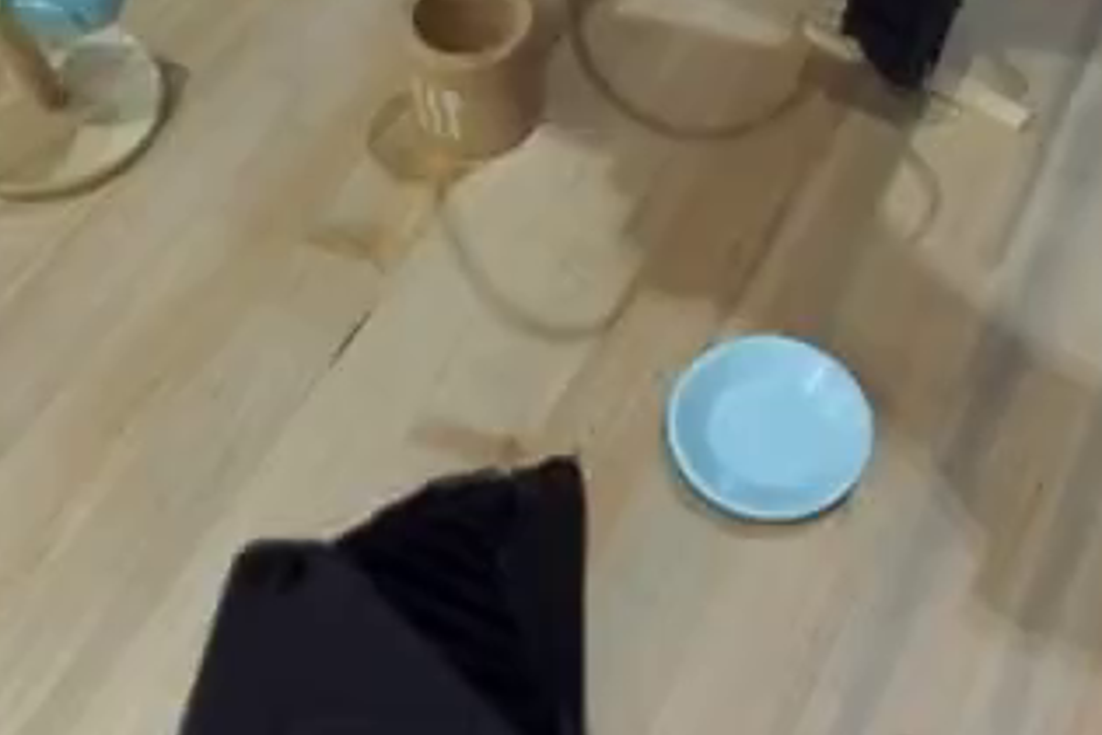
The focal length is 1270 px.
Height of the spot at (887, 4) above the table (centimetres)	8
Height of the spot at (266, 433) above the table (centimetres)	0
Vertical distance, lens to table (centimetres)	45
